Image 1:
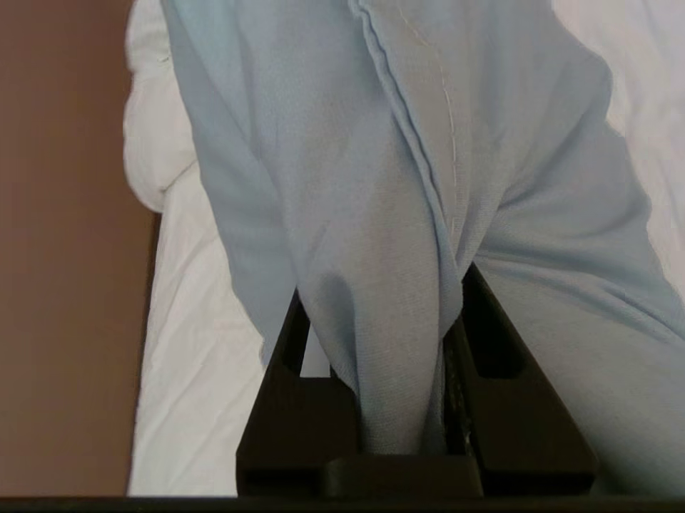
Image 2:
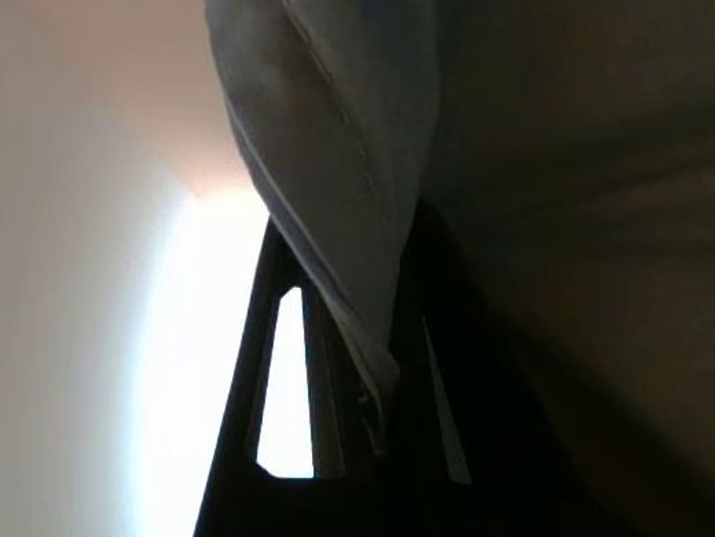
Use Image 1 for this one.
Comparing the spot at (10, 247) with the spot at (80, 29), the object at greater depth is the spot at (80, 29).
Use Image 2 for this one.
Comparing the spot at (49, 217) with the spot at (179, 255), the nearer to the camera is the spot at (49, 217).
